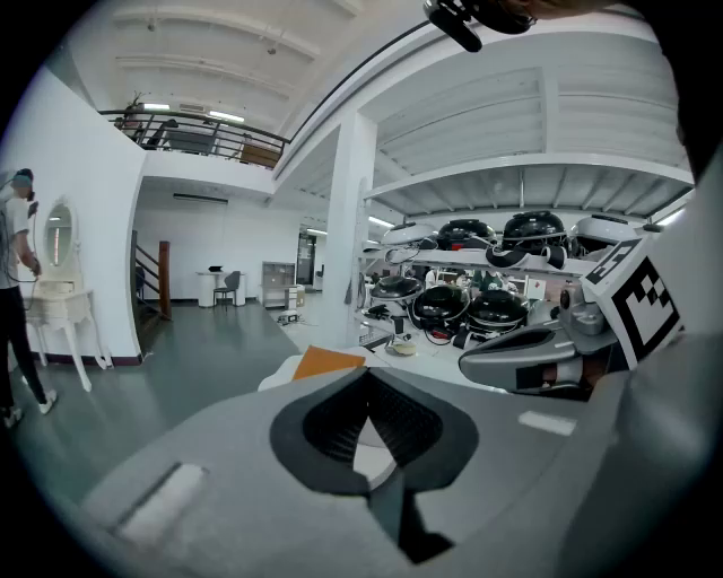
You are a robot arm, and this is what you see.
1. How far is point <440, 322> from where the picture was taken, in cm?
around 80.7 centimeters
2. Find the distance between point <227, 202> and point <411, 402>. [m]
around 4.440 meters
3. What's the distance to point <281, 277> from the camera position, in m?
around 4.316 meters
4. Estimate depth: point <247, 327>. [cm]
around 237.8 centimeters
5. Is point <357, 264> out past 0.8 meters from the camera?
yep
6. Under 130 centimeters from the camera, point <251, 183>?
nope
